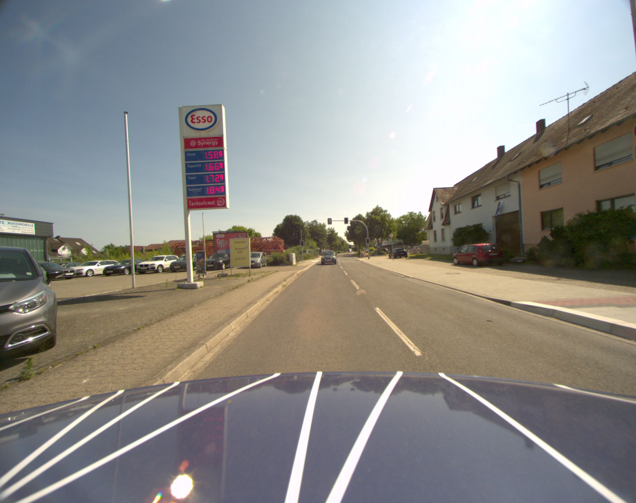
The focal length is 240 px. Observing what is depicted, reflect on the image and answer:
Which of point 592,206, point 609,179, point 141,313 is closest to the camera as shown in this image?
point 141,313

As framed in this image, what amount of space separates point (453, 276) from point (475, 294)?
5191mm

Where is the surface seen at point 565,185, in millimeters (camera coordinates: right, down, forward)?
(14960, -3958, 14266)

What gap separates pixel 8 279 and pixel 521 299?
1199 centimetres

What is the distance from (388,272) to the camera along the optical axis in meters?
17.4

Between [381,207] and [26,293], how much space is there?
203 ft

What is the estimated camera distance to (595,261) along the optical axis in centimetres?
1158

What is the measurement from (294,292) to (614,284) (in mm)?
11217

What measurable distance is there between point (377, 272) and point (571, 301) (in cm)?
1158

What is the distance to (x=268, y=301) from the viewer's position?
8011 mm

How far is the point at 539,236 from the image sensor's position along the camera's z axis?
16.4 metres

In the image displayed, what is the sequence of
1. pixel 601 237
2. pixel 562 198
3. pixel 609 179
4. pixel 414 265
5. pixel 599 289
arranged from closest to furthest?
pixel 599 289
pixel 601 237
pixel 609 179
pixel 562 198
pixel 414 265

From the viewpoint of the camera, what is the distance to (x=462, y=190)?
29.1 m

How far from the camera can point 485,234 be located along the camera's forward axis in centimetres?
2156

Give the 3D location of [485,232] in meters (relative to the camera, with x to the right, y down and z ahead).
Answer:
(15.18, -1.68, 21.43)

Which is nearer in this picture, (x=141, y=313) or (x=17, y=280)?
(x=17, y=280)

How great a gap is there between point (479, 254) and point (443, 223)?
67.0 feet

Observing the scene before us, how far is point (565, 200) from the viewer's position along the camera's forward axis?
46.8 feet

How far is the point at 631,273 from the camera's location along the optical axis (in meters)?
9.40

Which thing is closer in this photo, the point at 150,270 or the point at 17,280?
the point at 17,280

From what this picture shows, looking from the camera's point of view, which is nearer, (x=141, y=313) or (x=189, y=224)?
(x=141, y=313)

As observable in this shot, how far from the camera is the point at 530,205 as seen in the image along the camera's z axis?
1707cm

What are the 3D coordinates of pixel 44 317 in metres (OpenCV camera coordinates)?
(-3.81, 0.93, 3.33)
